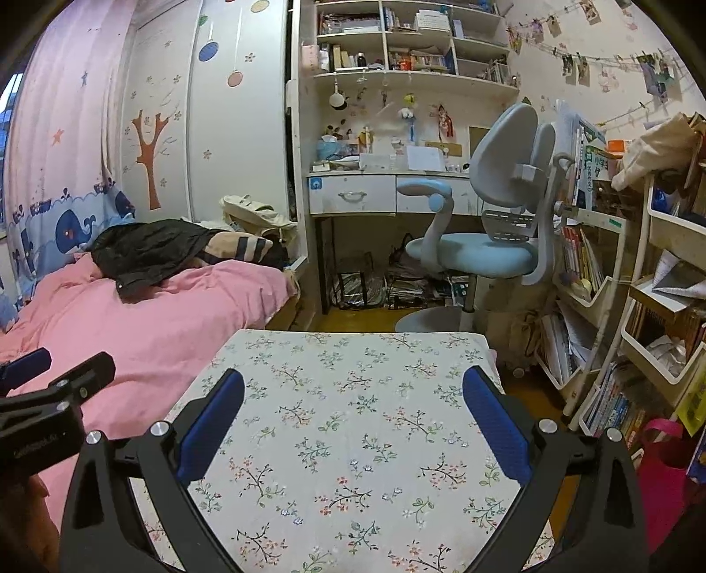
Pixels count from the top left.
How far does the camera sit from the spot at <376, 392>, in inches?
15.1 in

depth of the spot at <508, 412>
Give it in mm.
75 mm

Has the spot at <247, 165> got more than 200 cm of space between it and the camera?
no

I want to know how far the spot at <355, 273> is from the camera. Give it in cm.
157.8 cm

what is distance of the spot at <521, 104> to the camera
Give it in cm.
46.3 cm

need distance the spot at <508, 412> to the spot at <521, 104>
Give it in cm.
75.7 cm

